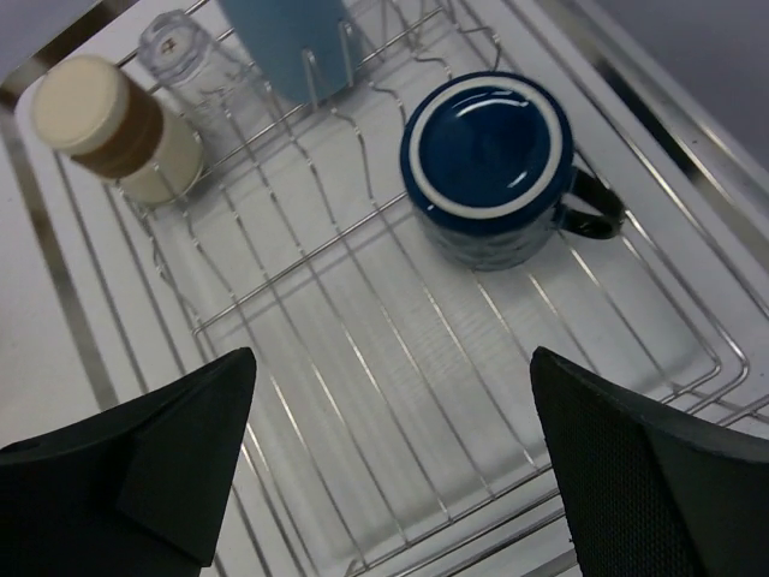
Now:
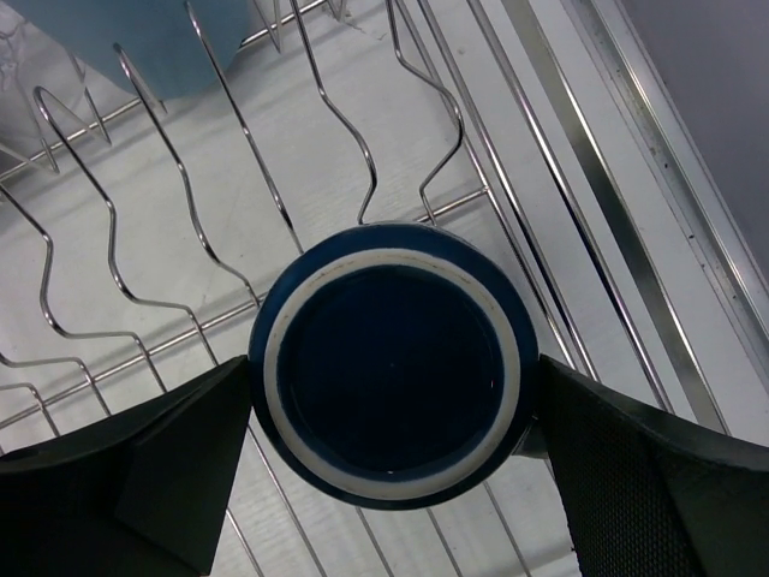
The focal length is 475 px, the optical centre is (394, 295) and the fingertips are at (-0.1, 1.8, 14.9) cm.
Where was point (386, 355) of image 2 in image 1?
[482, 138]
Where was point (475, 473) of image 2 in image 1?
[540, 194]
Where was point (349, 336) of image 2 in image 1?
[459, 129]
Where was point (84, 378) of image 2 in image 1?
[265, 281]
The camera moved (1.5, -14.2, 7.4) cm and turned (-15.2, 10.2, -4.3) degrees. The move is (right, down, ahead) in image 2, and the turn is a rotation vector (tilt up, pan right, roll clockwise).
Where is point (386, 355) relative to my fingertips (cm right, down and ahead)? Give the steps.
In image 1: (482, 138)
Lens distortion: small
Corrected for the turn = (482, 138) rotated by (15.2, -10.2, 4.3) degrees = (420, -9)
Parallax in y = -9 − 355 = -364 px
Pixels from centre = -9 − 295 = -304 px
Depth = (focal length × move down − pixels from centre × move ahead) / parallax = (475 × (-14.2) − (-304) × 7.4) / (-364) = (-6745 − (-2249.6)) / (-364) = -4495.4 / (-364) = 12.3 cm
Right of the camera = (x − centre x) × depth / focal length = (386 − 394) × 12.3 / 475 = -0.2 cm
Down from the camera = (y − centre y) × depth / focal length = (355 − 295) × 12.3 / 475 = 1.6 cm
Offset = (right, down, depth) − fingertips = (-0.2, 1.6, 12.3) − (-0.1, 1.8, 14.9) = (-0.1, -0.2, -2.6) cm
Would the fingertips close on that exact spot? no
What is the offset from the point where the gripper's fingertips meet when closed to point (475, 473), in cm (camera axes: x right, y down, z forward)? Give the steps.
In image 1: (540, 194)
Lens distortion: small
Corrected for the turn = (540, 194) rotated by (15.2, -10.2, 4.3) degrees = (472, 67)
Parallax in y = 67 − 473 = -406 px
Pixels from centre = 67 − 295 = -228 px
Depth = (focal length × move down − pixels from centre × move ahead) / parallax = (475 × (-14.2) − (-228) × 7.4) / (-406) = (-6745 − (-1687.2)) / (-406) = -5057.8 / (-406) = 12.5 cm
Right of the camera = (x − centre x) × depth / focal length = (475 − 394) × 12.5 / 475 = 2.1 cm
Down from the camera = (y − centre y) × depth / focal length = (473 − 295) × 12.5 / 475 = 4.7 cm
Offset = (right, down, depth) − fingertips = (2.1, 4.7, 12.5) − (-0.1, 1.8, 14.9) = (2.2, 2.9, -2.4) cm
Would the fingertips close on that exact spot? maybe
